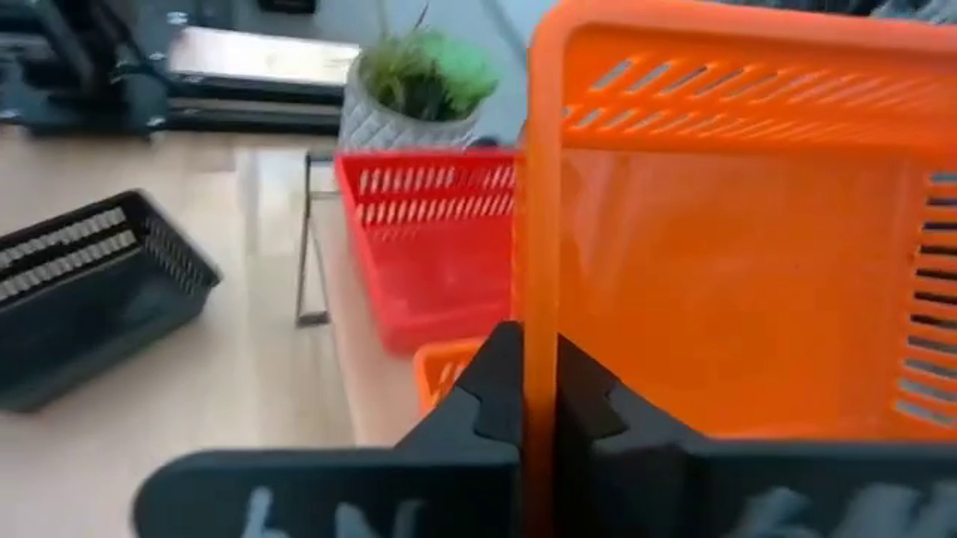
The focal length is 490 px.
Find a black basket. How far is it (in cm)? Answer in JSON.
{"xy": [108, 281], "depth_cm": 38.8}
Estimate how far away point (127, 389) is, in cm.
35.0
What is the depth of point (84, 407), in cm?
33.6
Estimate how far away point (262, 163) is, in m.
0.518
